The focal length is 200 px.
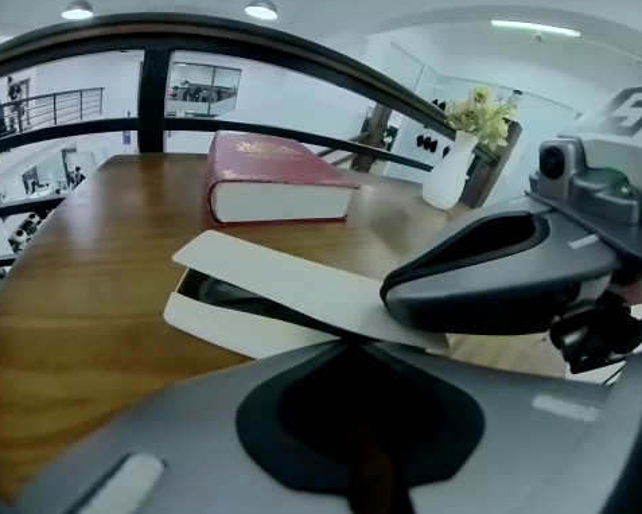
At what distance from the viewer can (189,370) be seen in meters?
0.096

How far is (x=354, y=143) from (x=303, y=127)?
1.801m

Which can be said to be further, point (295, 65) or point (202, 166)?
point (295, 65)

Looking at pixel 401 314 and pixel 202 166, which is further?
pixel 202 166

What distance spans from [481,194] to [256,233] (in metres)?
1.480

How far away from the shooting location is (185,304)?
0.375 feet

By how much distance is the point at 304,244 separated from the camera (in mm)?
209

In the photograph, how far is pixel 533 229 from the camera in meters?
0.066

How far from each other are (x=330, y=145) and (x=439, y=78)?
4114 millimetres

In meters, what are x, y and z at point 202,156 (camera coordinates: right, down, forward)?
(-0.235, -0.190, 0.346)

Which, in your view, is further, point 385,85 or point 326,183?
point 385,85

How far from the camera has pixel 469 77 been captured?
6.716 feet

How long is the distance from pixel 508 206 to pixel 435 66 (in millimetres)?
4455

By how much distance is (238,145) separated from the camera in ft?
0.948

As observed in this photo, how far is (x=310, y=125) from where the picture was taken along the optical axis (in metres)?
1.969

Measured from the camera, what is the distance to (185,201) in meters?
0.218

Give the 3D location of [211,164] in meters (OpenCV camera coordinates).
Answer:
(-0.132, -0.107, 0.217)

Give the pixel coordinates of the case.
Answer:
[271, 294]
